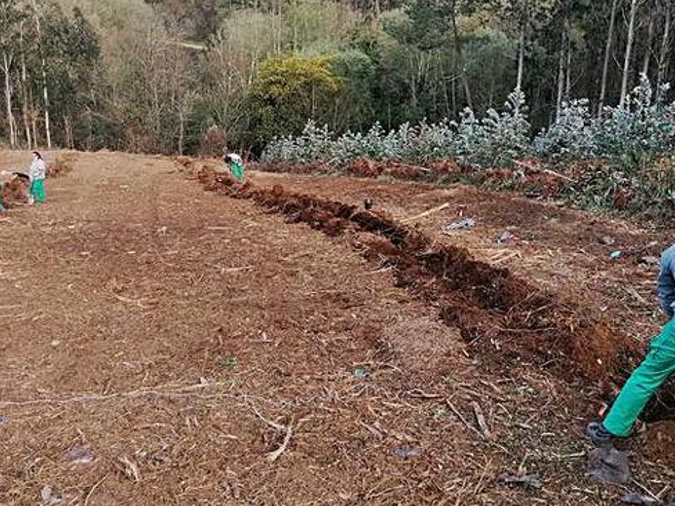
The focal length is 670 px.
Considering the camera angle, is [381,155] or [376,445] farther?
[381,155]

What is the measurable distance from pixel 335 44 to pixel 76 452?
118 feet

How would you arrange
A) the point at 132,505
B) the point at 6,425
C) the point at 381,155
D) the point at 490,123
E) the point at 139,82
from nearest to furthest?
the point at 132,505 → the point at 6,425 → the point at 490,123 → the point at 381,155 → the point at 139,82

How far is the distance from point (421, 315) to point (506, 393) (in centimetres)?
144

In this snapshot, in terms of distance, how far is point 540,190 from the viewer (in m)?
10.9

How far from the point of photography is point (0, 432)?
408 centimetres

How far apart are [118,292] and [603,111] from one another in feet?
30.8

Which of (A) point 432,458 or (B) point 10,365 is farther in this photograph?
(B) point 10,365

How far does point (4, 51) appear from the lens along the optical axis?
34404mm

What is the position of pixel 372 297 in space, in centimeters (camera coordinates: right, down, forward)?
(33, 41, 626)

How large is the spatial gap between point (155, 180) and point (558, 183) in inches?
375

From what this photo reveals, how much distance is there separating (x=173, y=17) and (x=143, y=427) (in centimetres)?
5642

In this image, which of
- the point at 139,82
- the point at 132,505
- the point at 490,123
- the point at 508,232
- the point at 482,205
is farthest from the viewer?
the point at 139,82

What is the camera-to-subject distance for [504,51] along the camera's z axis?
1296 inches

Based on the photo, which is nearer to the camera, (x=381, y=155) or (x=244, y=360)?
(x=244, y=360)

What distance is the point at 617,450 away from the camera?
372 centimetres

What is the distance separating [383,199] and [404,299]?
18.1 feet

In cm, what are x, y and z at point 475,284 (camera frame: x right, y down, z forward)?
(130, 29, 636)

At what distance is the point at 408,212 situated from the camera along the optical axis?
10.3 meters

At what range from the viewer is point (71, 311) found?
6.15 meters

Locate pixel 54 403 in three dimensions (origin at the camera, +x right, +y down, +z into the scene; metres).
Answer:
(-1.81, 0.96, 4.42)

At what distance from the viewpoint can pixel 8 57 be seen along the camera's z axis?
34788mm

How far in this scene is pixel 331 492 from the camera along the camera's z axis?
11.4ft
